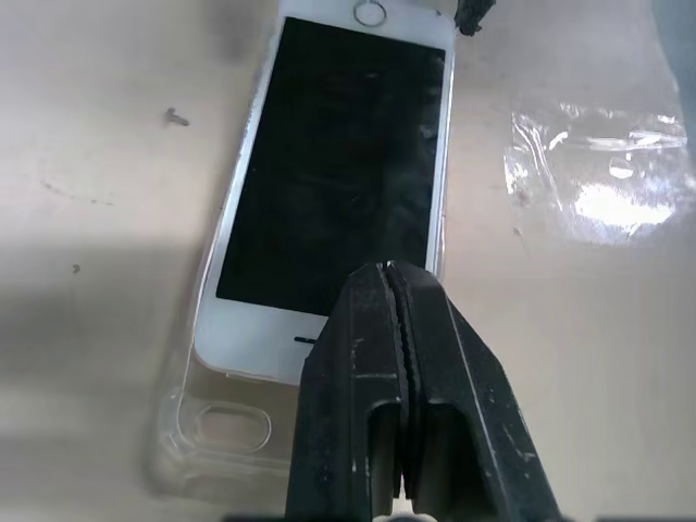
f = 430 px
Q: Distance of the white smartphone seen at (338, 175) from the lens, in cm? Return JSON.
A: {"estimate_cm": 12}
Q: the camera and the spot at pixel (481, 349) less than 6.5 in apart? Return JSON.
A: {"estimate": true}
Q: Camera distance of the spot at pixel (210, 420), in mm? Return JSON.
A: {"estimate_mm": 95}
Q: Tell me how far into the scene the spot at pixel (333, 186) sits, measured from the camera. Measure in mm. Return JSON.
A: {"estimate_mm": 114}
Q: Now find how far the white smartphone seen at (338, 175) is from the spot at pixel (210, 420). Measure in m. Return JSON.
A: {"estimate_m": 0.07}
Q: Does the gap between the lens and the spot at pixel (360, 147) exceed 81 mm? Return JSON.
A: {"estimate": true}
